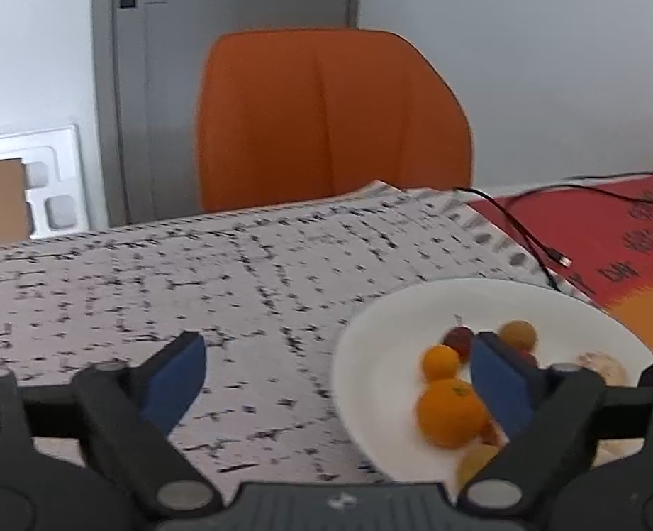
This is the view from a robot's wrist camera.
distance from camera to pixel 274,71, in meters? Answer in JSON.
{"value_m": 0.735}

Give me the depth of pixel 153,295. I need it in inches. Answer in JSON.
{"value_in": 15.3}

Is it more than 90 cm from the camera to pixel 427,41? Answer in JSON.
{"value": true}

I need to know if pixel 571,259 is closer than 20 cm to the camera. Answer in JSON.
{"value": false}

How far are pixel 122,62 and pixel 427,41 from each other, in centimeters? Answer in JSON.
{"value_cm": 91.0}

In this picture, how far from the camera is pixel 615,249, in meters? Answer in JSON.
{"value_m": 0.502}

